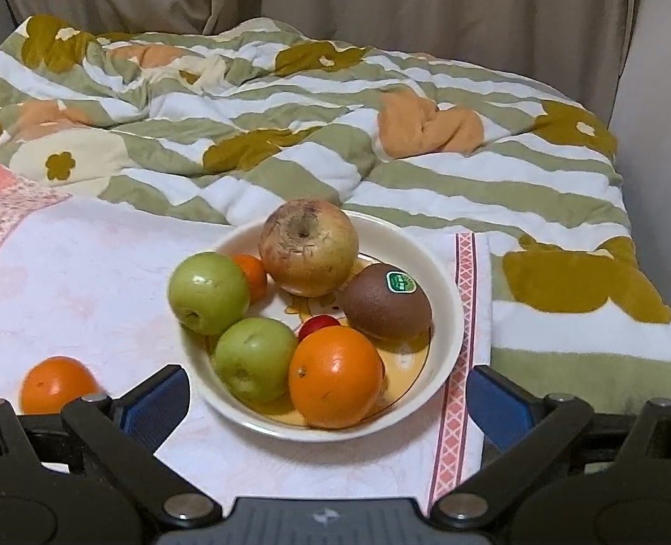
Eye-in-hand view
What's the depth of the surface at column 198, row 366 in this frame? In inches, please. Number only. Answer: 11.5
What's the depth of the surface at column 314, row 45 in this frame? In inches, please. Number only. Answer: 46.2
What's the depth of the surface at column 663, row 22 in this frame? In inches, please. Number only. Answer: 30.4
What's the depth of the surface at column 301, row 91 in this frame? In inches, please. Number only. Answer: 39.3
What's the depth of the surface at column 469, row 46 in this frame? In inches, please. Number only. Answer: 49.8
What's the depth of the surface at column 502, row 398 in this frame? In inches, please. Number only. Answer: 4.4
